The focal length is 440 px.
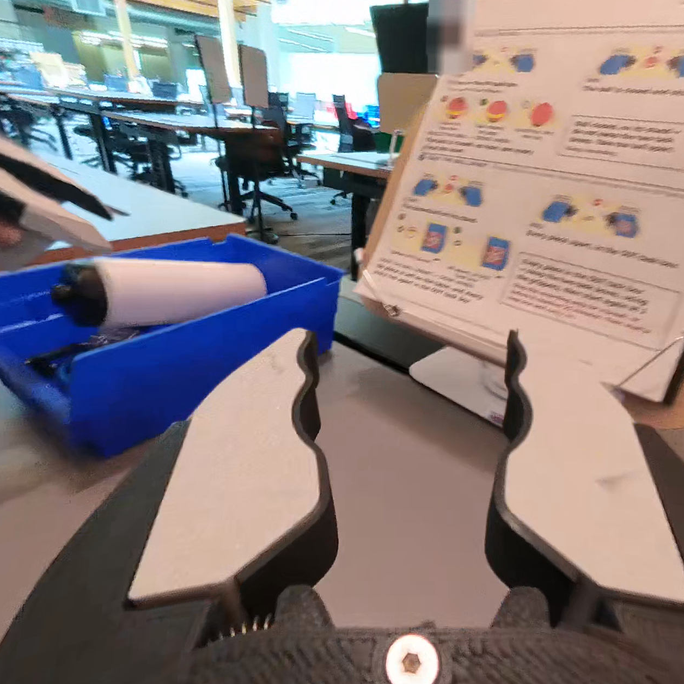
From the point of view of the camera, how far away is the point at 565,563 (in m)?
0.059

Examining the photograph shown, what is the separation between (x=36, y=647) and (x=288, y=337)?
0.255ft

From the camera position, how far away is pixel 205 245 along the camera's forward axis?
615 mm

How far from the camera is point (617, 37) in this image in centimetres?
33.7

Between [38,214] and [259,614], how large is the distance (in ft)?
1.098

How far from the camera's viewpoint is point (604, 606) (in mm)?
55

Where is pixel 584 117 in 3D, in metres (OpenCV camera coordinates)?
(0.200, -0.184, 0.340)

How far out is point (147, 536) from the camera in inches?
2.86

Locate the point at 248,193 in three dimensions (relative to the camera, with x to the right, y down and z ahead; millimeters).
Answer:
(-796, -1327, 4189)

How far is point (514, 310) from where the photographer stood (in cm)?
34.8

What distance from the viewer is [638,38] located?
32.7 centimetres

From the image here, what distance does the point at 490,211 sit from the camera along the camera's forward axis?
14.89 inches

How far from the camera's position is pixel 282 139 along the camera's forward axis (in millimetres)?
3714

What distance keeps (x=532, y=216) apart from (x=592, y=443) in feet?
1.066

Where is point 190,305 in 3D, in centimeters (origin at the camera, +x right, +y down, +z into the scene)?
(-16.7, -4.1, 53.9)

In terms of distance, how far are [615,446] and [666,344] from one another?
0.271 meters
